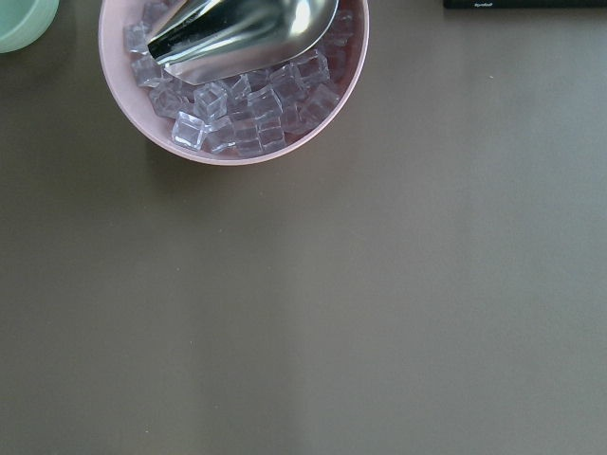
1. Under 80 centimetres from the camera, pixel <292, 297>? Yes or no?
yes
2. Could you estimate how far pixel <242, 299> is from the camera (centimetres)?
41.9 centimetres
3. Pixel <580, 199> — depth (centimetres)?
40.1 centimetres
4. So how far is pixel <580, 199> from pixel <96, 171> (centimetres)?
45.9 centimetres
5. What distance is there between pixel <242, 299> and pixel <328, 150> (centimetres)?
16.4 centimetres
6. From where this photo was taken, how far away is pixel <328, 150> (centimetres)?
41.7 centimetres
